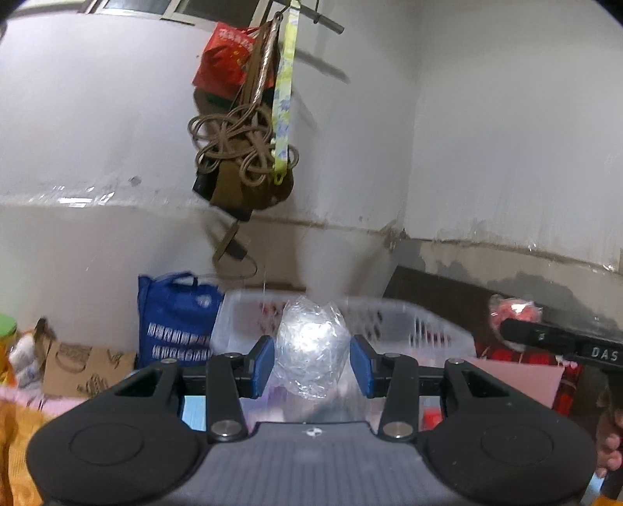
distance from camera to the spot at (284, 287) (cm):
110.3
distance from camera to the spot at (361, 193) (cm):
122.5
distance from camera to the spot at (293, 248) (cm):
109.3
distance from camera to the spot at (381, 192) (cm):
128.7
